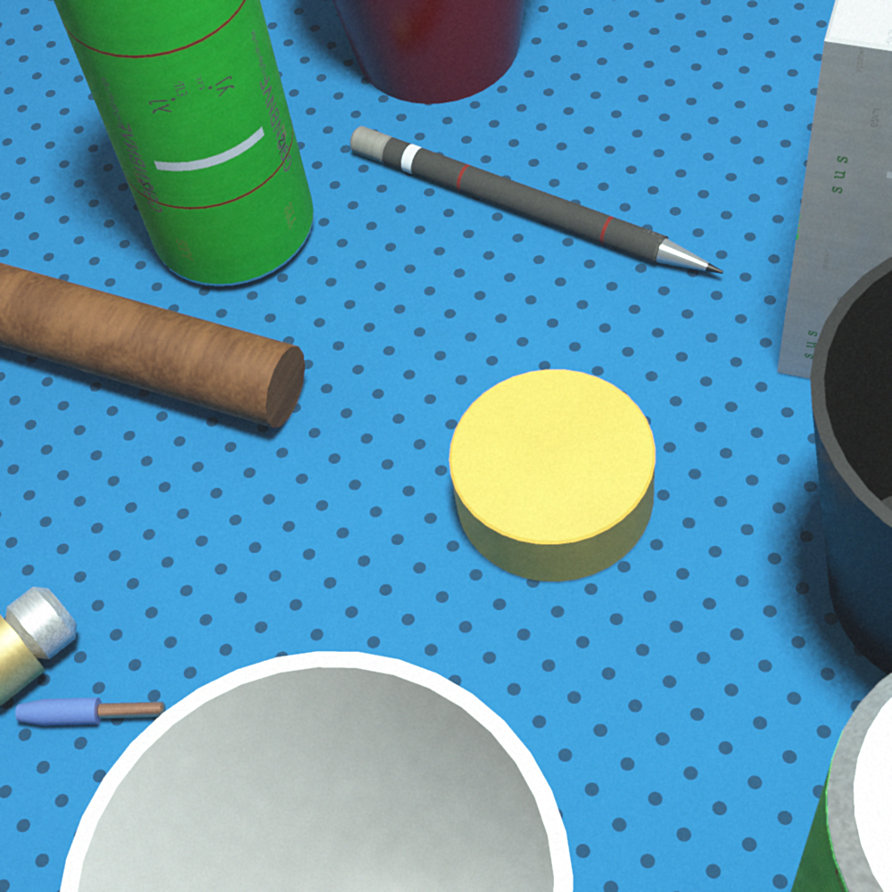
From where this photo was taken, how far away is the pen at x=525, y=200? 0.481 metres
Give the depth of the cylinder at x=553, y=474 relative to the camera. 0.410 metres
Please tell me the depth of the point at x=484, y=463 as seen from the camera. 0.414 metres
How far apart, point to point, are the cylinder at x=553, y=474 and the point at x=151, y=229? 0.154 metres
